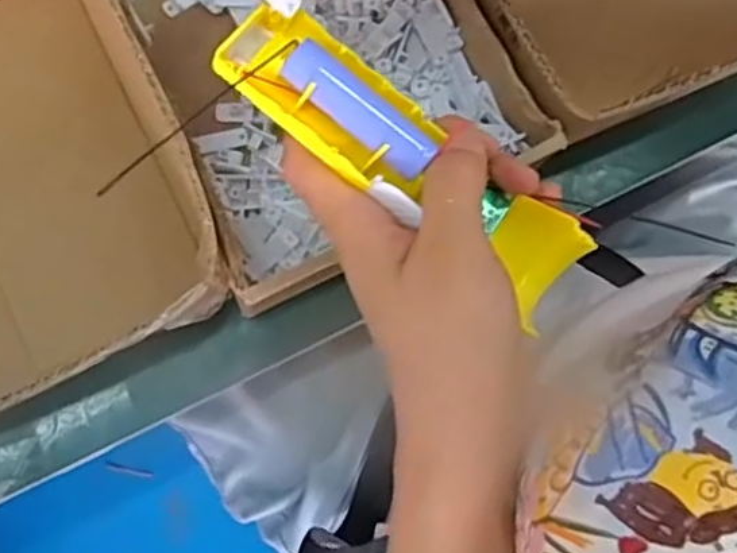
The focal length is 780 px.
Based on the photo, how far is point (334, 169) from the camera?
301mm

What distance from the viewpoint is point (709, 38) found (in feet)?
1.444

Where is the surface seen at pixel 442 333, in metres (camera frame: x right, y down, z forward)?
(0.023, 0.018, 0.268)

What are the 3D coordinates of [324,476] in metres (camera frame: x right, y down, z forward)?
(-0.033, 0.131, 0.532)

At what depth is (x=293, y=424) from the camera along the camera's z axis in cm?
55.1

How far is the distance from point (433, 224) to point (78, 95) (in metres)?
0.232

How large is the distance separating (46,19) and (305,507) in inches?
13.70

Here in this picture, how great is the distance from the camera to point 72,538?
111.6 centimetres

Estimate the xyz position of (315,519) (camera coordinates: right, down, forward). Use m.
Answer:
(-0.038, 0.156, 0.521)

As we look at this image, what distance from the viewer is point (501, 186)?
0.311 meters

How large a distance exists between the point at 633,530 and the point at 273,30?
0.698ft

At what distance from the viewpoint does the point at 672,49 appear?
44.6 cm

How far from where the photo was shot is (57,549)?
1099 millimetres

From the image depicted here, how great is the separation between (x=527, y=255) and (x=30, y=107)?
0.266 metres

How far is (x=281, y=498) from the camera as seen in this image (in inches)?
21.68

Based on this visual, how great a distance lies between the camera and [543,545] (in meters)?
0.249
